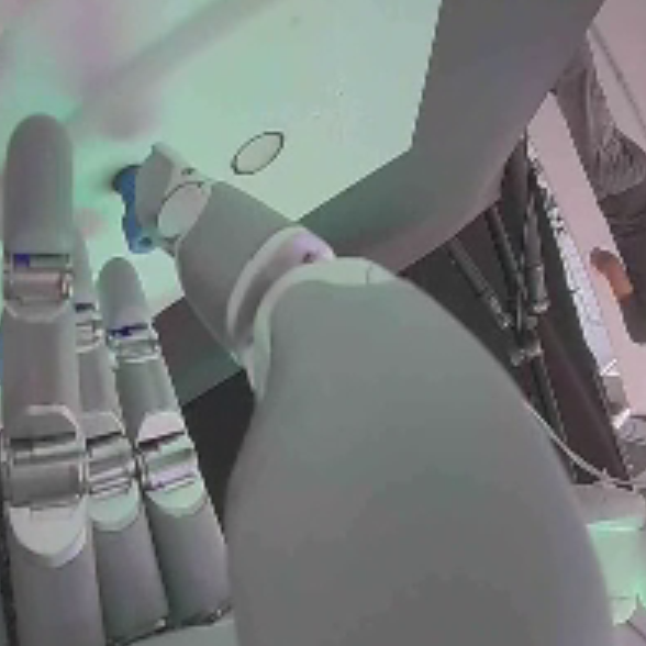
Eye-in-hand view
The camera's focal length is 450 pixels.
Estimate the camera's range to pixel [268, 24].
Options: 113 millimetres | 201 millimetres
113 millimetres

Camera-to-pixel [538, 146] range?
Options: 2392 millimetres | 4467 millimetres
2392 millimetres

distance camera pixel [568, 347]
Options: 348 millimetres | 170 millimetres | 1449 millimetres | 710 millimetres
1449 millimetres

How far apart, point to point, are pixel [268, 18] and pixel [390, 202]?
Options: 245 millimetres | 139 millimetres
245 millimetres

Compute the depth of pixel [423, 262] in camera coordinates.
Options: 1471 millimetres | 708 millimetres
708 millimetres

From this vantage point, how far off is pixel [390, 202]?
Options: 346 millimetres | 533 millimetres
346 millimetres

